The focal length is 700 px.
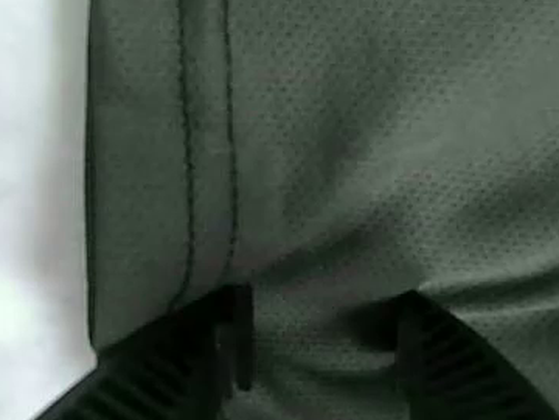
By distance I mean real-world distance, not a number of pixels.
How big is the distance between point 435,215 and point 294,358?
3.8cm

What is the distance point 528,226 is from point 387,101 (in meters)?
0.04

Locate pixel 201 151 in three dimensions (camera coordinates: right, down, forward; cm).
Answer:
(-1.4, -1.0, 12.2)

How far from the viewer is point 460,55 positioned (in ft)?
0.38

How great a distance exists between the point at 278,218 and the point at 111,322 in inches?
1.53

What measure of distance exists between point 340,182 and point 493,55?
0.03 meters

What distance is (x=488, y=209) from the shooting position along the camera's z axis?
0.417ft

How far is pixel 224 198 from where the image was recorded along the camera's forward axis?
4.90 inches

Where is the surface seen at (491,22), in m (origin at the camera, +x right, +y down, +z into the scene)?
(0.034, -0.030, 0.114)

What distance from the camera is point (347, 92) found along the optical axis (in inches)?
4.63

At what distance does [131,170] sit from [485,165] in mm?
62

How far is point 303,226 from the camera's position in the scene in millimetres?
131

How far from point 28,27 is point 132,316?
0.06m

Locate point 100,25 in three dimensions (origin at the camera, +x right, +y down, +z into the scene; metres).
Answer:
(-0.029, -0.030, 0.115)

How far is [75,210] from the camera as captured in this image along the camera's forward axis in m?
0.13

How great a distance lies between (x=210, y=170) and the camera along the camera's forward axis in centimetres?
12.3

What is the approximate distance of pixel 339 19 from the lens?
11.3 cm

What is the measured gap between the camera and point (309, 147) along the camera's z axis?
0.403ft
